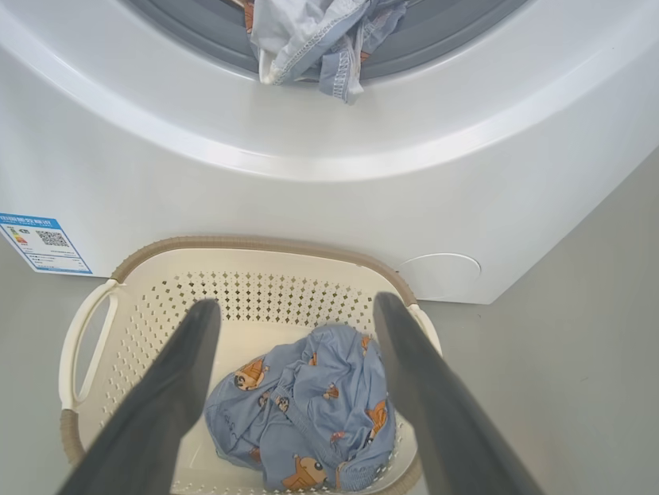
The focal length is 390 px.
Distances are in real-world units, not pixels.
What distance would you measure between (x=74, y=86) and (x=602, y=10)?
34.2cm

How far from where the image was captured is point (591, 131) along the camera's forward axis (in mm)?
289

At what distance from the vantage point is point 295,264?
1.317ft

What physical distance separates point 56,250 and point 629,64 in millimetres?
523

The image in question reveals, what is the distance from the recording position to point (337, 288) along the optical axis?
0.424 meters

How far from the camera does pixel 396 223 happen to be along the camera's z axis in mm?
375

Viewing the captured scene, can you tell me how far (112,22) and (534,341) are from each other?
1.836ft

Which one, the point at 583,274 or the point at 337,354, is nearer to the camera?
the point at 337,354

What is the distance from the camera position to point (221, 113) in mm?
291

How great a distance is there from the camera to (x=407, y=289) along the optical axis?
370mm

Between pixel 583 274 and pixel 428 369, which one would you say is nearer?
pixel 428 369

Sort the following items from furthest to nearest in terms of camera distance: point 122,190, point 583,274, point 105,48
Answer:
point 583,274, point 122,190, point 105,48

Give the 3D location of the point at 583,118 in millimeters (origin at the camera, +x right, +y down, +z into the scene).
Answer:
(177, -90, 278)

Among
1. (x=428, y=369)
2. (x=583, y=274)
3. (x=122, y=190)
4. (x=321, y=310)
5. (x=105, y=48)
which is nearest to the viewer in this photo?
(x=428, y=369)

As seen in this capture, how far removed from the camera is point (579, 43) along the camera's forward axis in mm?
248

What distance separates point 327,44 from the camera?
0.222 metres

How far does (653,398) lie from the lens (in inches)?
19.86

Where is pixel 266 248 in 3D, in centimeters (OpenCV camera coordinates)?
(-6.2, 0.2, 38.7)

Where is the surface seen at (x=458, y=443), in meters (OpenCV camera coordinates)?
(0.021, 0.032, 0.066)

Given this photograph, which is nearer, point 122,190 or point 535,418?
point 122,190

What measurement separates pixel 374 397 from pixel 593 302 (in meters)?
0.394

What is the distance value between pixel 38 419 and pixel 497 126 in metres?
0.503

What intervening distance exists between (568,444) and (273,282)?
14.87 inches
